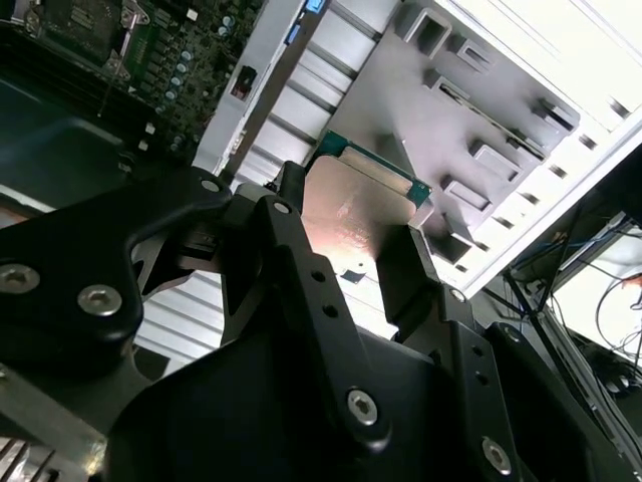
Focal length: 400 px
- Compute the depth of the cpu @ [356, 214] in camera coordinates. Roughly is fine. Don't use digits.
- Fifteen centimetres.
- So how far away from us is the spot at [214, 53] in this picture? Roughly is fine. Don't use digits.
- Thirty-six centimetres.
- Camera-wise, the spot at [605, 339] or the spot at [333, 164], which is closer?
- The spot at [333, 164].
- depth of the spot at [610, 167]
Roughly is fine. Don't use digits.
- Forty-three centimetres.
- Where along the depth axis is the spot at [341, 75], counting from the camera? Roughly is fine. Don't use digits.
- Thirty-nine centimetres.
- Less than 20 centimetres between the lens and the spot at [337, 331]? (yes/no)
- Yes.
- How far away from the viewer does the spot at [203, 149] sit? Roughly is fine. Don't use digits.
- Twenty-six centimetres.
